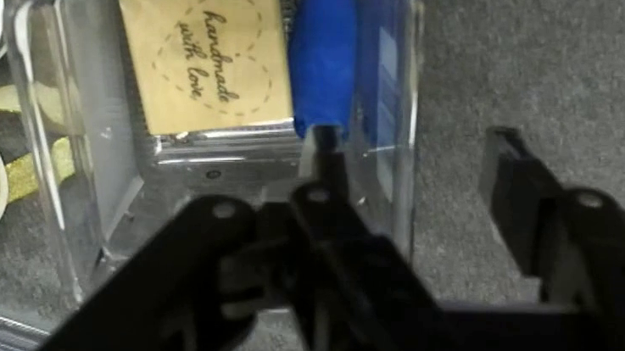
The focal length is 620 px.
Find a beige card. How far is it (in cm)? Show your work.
Position in the image: (205, 32)
Endpoints: (133, 65), (285, 47)
Span in pixels = sqrt((285 - 133)**2 + (65 - 47)**2) = 153 px
Actual span ~ 5.0 cm
Depth = focal length * actual span / span in pixels = 620 * 5.0 / 153 = 20.3 cm
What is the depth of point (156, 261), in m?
0.10
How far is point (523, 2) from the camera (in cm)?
25.2
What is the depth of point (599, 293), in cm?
9.1
